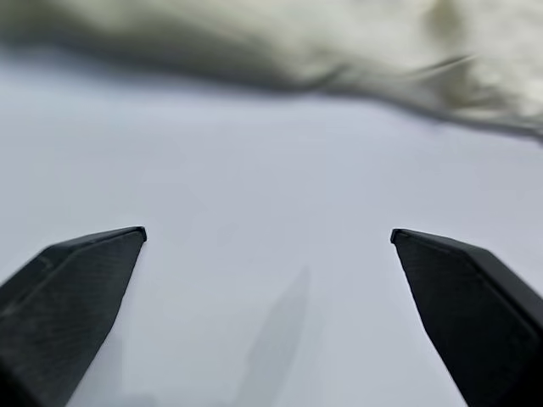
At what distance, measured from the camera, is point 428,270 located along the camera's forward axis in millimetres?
79

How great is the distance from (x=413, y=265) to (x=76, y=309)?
99 mm

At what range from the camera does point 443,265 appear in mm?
71

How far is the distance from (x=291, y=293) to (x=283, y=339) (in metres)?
0.022

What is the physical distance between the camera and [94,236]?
7.8cm

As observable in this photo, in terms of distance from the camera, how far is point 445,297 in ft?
0.231

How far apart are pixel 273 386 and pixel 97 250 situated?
0.102 m

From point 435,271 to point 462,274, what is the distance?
0.011 metres

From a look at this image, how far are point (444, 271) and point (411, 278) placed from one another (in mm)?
18

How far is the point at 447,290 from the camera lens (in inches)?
2.73

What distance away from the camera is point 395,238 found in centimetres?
9.9

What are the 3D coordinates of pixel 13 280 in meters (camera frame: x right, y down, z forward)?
(-0.056, 0.014, 0.055)

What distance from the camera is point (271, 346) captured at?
0.123 metres

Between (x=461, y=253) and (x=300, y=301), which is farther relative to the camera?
(x=300, y=301)

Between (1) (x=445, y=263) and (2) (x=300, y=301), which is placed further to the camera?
(2) (x=300, y=301)

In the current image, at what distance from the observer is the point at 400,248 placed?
0.095 m

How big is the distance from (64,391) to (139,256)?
1.65 inches

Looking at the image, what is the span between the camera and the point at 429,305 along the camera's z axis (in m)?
0.077

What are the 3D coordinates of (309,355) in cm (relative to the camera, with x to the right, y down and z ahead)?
(1.9, 6.9, 12.9)

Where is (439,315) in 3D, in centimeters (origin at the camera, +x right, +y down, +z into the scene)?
(4.8, 2.7, 7.3)
